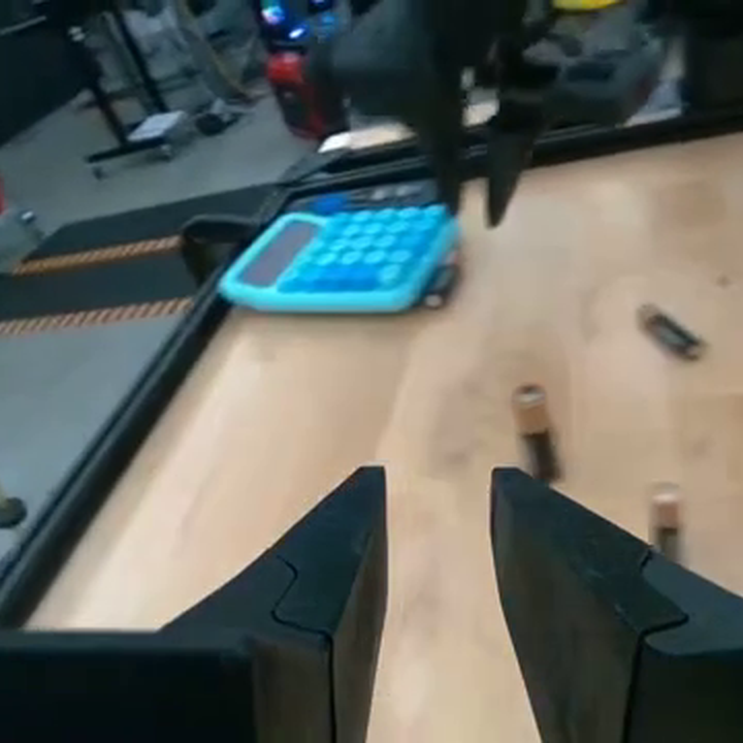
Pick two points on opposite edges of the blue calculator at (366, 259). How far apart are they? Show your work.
Real size ≈ 16.3 cm
Edge pixels: (238, 259), (455, 259)
Size in the image = 455 - 238 = 217 px
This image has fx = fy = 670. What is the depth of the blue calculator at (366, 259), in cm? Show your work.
Depth = focal length * real size / size in the image = 670 * 16.3 / 217 = 50.3 cm
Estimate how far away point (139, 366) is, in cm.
220.3
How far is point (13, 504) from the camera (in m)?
1.25
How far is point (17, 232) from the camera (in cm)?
356.0
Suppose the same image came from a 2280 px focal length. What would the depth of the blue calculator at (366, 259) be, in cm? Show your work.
Depth = focal length * real size / size in the image = 2280 * 16.3 / 217 = 171.3 cm
